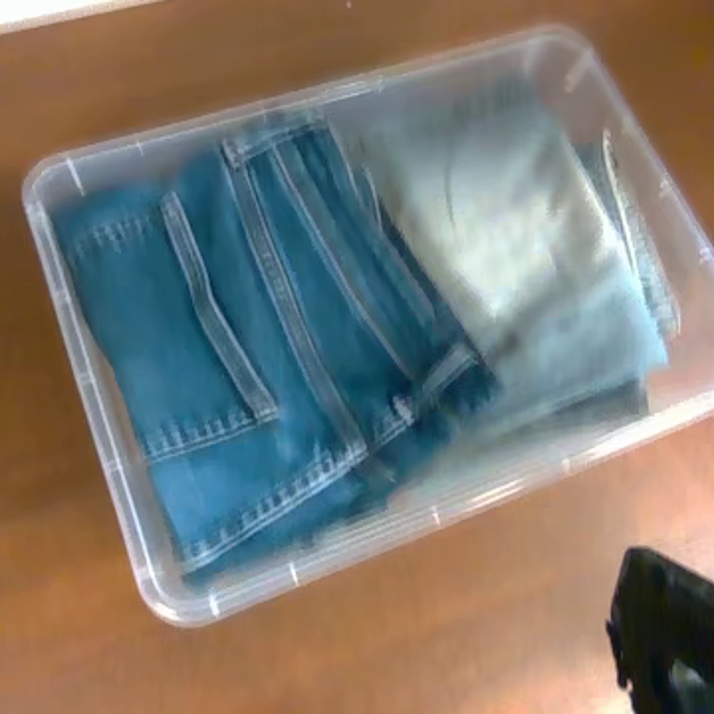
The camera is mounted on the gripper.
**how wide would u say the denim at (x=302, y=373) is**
Approx. 18.4cm

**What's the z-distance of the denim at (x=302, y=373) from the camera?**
Approx. 36.6cm

